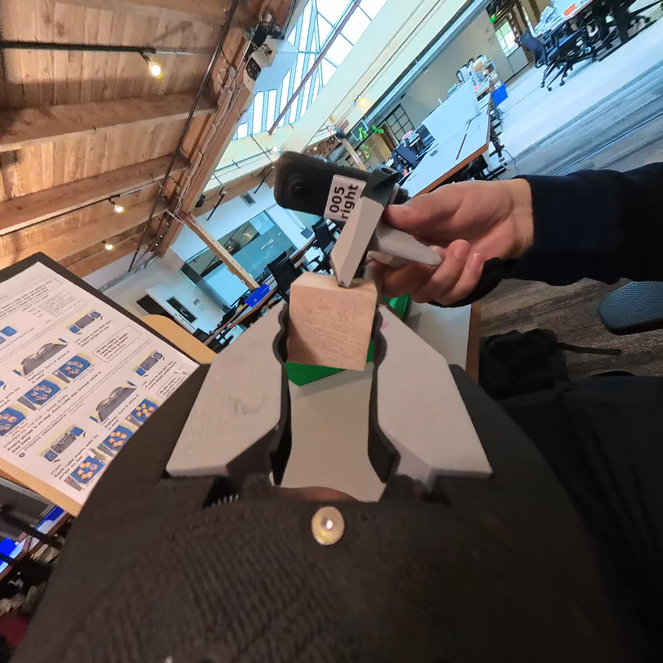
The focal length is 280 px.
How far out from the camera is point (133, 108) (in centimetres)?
332.3

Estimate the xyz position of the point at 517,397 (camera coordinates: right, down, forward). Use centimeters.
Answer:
(30.8, 11.0, 46.1)

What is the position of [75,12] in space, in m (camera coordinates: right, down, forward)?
(-2.086, -2.595, 2.266)

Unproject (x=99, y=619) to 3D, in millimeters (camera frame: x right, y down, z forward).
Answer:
(-33, 41, 40)

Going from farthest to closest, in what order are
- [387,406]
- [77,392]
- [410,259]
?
[77,392] > [410,259] > [387,406]

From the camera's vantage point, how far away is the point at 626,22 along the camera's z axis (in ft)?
12.485

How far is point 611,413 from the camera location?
12.60 inches

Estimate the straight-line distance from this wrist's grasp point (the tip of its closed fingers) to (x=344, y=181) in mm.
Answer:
145

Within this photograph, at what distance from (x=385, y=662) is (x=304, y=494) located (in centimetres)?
12.0

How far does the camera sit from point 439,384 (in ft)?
0.280

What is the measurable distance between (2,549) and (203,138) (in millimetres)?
5503

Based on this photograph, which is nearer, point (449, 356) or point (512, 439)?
point (512, 439)

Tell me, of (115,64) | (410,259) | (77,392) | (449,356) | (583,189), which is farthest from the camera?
(115,64)

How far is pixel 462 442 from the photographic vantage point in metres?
0.068

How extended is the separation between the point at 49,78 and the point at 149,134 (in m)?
1.626

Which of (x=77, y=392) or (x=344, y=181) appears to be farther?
(x=77, y=392)

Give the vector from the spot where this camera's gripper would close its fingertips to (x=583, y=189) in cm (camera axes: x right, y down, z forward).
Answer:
(20.4, -10.0, 7.1)

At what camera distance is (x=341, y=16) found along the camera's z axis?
471.7cm

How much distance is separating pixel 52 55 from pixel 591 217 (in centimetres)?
409.9

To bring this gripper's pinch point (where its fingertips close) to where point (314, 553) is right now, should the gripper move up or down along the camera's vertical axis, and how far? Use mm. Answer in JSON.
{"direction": "down", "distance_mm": 51}

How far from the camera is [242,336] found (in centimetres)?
10.5

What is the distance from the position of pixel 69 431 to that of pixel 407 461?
62.9 centimetres

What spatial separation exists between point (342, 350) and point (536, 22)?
7.646m

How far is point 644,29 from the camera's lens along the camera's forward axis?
3742mm

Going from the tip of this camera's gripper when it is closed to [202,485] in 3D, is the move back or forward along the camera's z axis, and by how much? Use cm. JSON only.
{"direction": "back", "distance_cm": 9.3}

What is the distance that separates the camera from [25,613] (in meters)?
2.797

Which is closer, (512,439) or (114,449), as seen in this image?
(512,439)
